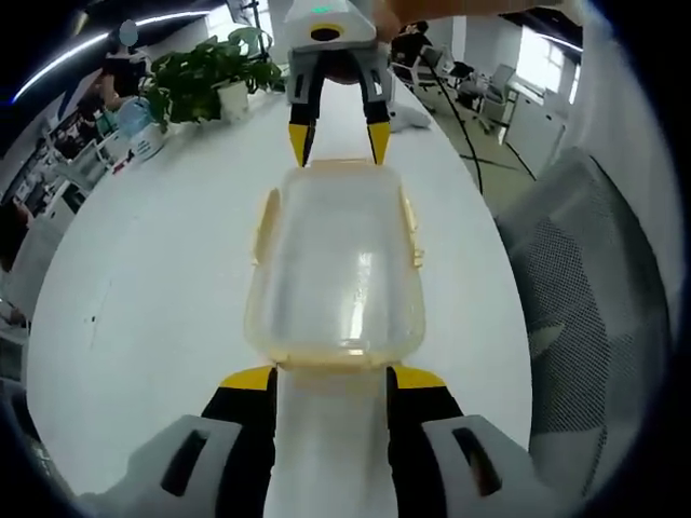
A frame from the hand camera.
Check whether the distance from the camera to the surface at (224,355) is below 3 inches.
no

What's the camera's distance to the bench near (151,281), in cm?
About 23 centimeters from the camera.

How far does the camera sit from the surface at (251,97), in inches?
24 inches, roughly.

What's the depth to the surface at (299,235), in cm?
Maybe 24 centimeters.

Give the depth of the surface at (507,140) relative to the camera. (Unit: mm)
That's 2039 millimeters.

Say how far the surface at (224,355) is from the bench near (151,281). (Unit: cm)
That's roughly 16 centimeters.

